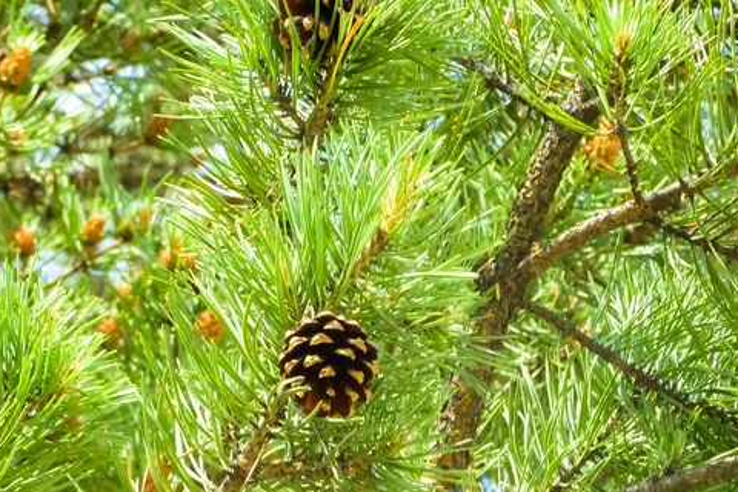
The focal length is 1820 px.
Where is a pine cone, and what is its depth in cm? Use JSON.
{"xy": [329, 363], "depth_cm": 73.0}
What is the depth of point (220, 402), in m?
0.786
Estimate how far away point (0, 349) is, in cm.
81.8
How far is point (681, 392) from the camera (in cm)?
93.8
